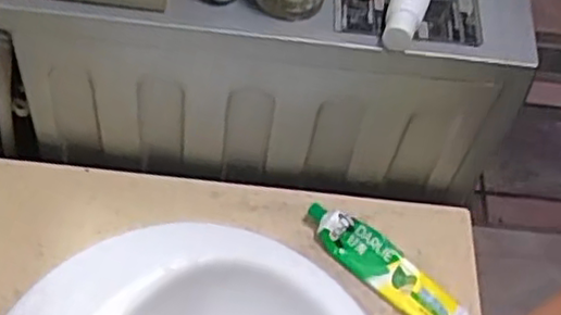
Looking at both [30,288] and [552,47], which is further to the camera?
[552,47]

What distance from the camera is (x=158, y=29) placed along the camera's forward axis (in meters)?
0.740

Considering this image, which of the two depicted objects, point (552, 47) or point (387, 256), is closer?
point (387, 256)

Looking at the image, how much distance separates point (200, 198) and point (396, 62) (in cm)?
28.8

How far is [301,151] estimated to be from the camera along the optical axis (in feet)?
2.884

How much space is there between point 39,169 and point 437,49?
18.84 inches

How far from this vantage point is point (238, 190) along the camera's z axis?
35.19 inches

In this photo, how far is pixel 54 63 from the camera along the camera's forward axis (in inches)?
31.12

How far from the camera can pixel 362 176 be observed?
35.61 inches

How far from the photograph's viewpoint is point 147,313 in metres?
0.828

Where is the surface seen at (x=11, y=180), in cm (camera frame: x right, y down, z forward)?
(-31.8, 2.7, 85.2)

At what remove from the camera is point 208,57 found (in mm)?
770

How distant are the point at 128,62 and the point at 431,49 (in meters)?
0.314

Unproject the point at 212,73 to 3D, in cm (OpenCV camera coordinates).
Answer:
(-7.3, -9.0, 79.0)

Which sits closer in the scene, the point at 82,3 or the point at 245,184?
the point at 82,3

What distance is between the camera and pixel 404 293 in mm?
822

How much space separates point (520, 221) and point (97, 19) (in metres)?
1.362

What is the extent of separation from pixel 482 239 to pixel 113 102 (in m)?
1.187

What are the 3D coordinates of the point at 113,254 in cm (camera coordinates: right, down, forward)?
(-18.9, 11.0, 81.9)

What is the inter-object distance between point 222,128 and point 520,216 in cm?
116.6

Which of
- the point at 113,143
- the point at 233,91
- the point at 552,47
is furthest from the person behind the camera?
the point at 552,47

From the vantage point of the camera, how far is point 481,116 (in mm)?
810

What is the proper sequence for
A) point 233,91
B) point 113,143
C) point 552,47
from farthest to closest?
point 552,47 > point 113,143 > point 233,91
